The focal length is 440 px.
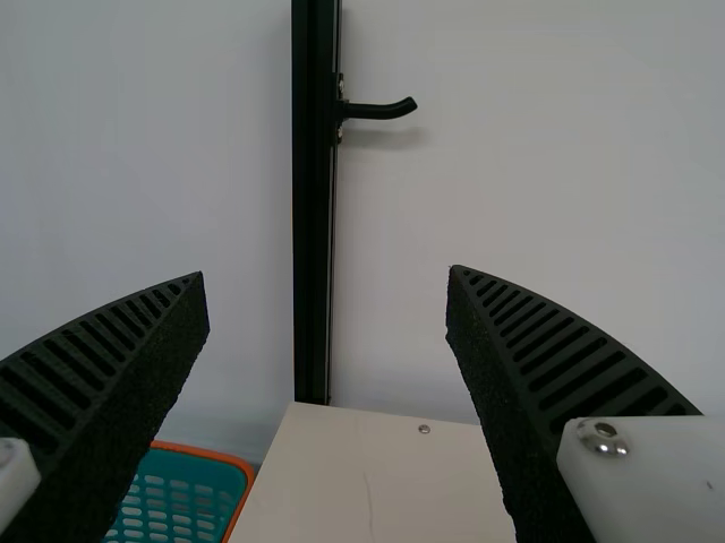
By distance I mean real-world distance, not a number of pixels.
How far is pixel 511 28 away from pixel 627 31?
0.111 metres

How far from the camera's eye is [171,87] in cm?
48.7

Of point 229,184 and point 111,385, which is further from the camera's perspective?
point 229,184

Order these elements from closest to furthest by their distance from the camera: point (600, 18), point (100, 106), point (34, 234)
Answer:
1. point (600, 18)
2. point (100, 106)
3. point (34, 234)

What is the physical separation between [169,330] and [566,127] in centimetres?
47.5

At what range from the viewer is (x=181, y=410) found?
0.661 metres

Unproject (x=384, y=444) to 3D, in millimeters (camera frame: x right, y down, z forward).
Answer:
(25, 207, 509)

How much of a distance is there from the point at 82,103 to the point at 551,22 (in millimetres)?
517

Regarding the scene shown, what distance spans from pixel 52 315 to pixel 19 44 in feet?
1.146

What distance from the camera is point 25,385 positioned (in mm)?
80

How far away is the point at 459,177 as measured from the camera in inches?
19.60

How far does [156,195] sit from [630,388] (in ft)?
1.822

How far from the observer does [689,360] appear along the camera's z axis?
0.541 m

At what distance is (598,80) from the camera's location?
448 mm

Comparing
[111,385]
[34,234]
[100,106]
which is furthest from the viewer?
[34,234]

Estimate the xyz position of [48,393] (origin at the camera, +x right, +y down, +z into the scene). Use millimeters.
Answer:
(-57, 23, 79)

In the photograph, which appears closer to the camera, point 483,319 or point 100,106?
point 483,319

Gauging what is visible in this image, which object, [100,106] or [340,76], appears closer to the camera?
[340,76]

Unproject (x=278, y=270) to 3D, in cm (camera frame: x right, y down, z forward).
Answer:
(-10.6, 0.8, 55.3)

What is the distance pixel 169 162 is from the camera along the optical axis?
51.9 centimetres

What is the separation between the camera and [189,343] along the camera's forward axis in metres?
0.119

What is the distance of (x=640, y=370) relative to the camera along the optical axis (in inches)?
3.24

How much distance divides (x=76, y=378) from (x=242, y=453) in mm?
669
